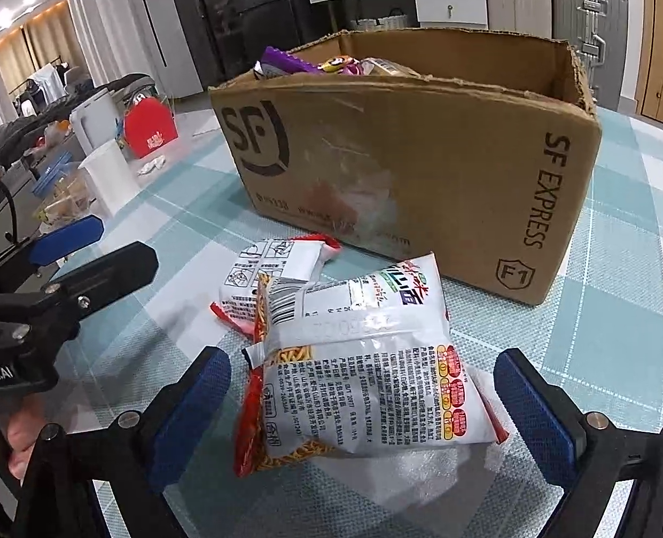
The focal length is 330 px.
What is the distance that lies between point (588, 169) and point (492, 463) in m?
0.124

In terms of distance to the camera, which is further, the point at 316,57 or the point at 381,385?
the point at 316,57

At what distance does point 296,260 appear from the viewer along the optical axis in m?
0.181

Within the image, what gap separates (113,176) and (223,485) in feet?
2.107

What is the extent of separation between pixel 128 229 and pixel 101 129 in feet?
2.482

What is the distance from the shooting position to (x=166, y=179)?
1.274ft

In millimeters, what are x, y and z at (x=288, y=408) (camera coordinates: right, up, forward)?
(-16, -50, 110)

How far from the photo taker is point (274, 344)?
120 mm

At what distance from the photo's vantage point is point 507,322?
15.2cm

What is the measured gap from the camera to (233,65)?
2330mm

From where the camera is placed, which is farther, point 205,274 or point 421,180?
point 205,274

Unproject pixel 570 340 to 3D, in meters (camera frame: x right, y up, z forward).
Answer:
(0.123, -0.038, 0.135)

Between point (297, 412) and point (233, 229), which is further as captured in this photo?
point (233, 229)

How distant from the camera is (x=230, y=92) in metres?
0.167

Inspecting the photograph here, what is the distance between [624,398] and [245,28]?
2768mm

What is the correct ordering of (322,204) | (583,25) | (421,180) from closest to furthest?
(421,180) < (322,204) < (583,25)

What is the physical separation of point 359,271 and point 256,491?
5.43 inches

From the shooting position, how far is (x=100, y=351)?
20.4 centimetres

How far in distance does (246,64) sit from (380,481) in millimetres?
2855

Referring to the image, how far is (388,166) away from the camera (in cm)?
14.0

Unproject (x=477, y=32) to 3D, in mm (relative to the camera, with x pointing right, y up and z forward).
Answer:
(109, 185, 188)

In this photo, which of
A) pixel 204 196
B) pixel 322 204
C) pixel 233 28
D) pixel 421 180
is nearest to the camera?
pixel 421 180

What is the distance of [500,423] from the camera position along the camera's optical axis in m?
0.118
